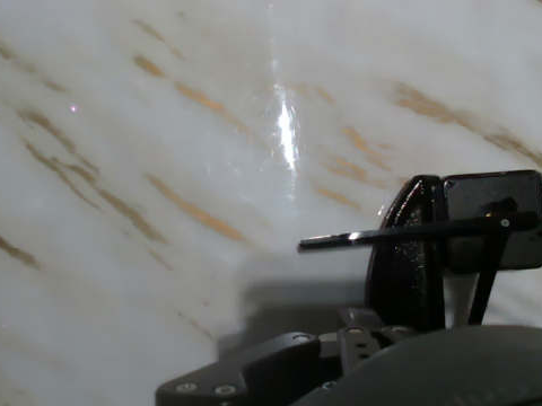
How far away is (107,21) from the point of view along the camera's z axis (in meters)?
0.295

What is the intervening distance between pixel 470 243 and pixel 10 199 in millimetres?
256

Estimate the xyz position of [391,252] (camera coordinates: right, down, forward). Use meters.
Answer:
(0.066, 0.027, 0.281)

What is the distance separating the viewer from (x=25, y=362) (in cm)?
29.3

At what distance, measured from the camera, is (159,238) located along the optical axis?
0.965 feet

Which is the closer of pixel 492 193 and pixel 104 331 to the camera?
pixel 492 193

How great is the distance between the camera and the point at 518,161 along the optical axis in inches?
11.65

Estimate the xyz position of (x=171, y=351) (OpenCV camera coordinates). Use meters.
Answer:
(-0.057, 0.085, 0.293)

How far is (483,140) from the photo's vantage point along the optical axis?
296 mm

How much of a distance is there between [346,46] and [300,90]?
0.036 metres

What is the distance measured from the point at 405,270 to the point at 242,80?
14.1cm

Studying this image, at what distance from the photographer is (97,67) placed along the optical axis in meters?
0.295

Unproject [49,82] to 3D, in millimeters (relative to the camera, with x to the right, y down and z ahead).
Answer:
(-127, -69, 294)

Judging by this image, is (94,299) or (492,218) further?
(94,299)

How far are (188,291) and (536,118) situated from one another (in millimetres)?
224

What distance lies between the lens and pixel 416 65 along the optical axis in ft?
0.971

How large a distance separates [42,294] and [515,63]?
303mm

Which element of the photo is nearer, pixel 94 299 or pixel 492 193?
pixel 492 193

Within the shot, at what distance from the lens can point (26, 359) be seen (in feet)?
0.961

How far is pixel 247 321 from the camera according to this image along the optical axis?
294mm

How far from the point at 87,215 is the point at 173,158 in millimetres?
59
